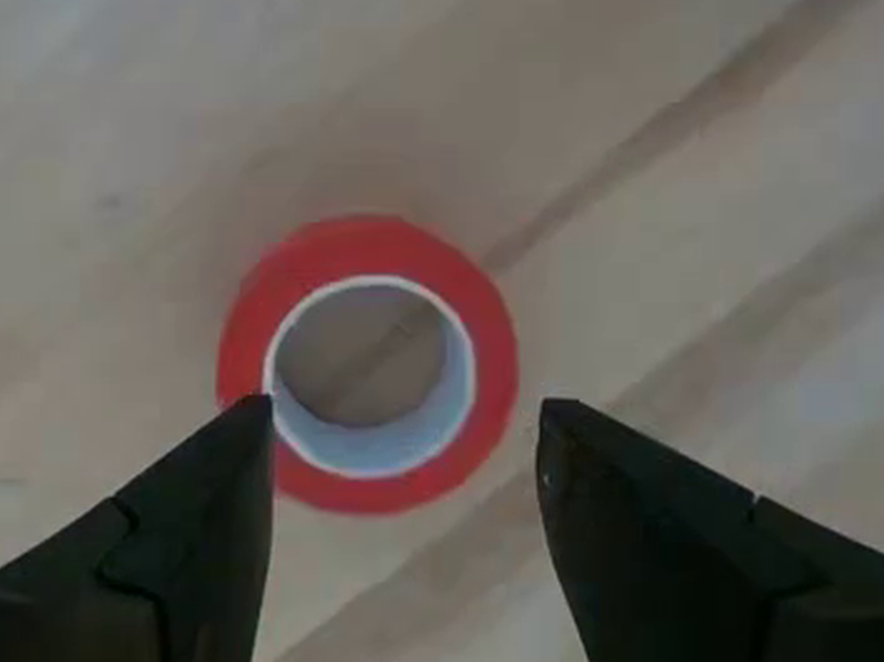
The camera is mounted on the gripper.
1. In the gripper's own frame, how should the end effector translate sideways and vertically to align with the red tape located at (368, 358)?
0.1 centimetres left, then 2.5 centimetres down.
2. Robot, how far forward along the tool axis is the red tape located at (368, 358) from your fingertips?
Approximately 7.3 centimetres.
